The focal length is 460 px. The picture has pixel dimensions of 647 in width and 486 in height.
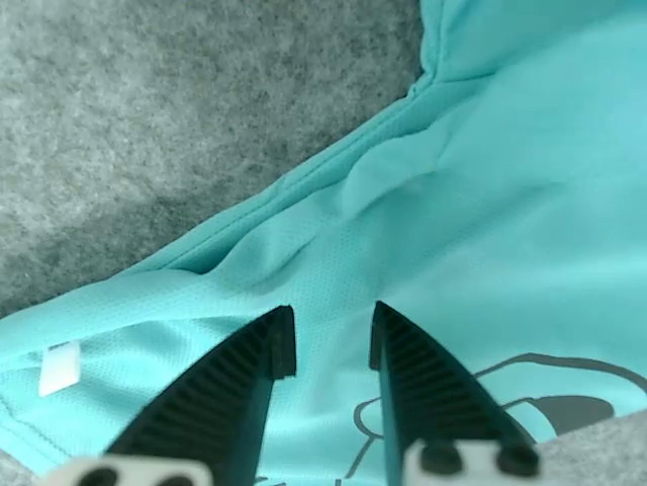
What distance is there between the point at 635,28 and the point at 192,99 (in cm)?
11.2

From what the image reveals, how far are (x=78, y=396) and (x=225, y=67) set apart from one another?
0.112 meters

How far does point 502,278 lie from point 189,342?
9.9 cm

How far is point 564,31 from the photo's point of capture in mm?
108

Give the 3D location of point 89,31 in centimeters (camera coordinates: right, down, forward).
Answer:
(-5.9, -5.4, 11.6)

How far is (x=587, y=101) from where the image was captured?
11.5cm

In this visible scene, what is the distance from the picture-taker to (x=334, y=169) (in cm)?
12.7

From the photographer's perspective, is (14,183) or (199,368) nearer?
(199,368)

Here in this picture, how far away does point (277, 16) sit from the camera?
11.6 centimetres

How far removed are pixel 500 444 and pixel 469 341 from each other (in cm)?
7.3

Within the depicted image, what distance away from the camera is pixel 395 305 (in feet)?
0.466

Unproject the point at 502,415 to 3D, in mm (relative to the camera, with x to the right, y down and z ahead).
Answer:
(34, 32, 87)

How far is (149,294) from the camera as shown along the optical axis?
125 mm

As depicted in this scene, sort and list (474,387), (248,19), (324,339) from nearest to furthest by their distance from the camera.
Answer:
(474,387) → (248,19) → (324,339)

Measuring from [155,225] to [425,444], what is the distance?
0.337 ft

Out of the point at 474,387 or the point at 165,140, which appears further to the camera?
the point at 165,140

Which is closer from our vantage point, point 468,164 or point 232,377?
point 232,377

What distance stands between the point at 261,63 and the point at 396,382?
0.285 feet

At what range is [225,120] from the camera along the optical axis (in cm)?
12.8

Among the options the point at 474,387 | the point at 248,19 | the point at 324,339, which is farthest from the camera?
the point at 324,339

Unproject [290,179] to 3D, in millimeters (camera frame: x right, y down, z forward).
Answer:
(-9, -19, 131)

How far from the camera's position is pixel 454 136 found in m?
0.120

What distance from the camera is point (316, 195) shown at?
128 millimetres
